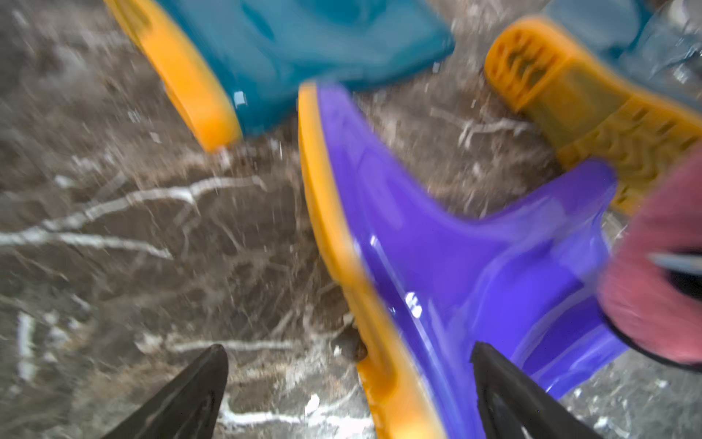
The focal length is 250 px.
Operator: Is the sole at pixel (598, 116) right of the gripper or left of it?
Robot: right
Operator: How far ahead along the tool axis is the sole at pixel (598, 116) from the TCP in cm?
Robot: ~17.4 centimeters
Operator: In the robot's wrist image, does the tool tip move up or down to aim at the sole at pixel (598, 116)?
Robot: up
